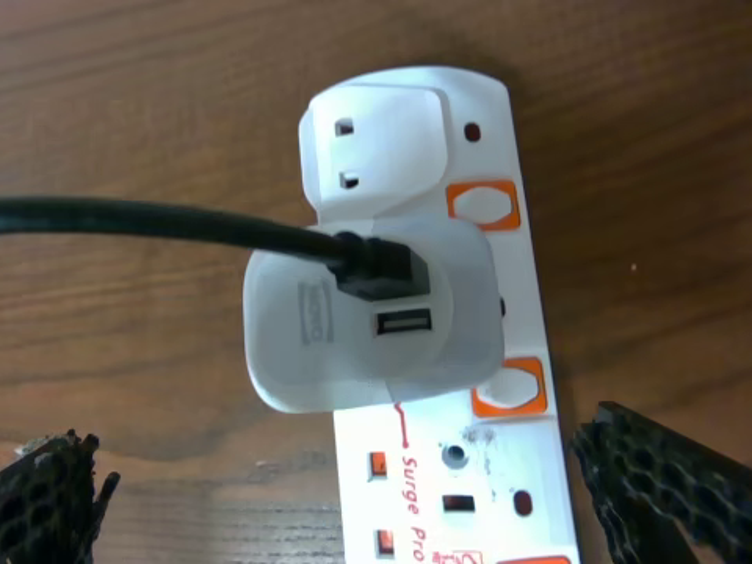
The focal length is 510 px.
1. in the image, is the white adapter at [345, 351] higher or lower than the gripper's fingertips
Higher.
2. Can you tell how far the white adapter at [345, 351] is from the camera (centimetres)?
Approx. 12.6 centimeters.
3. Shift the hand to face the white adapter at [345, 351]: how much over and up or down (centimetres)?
Right: 0.7 centimeters / up: 0.3 centimeters.
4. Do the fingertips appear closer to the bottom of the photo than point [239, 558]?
No.
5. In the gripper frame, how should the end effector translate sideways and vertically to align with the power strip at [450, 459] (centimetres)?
Right: 3.8 centimeters / down: 3.7 centimeters.
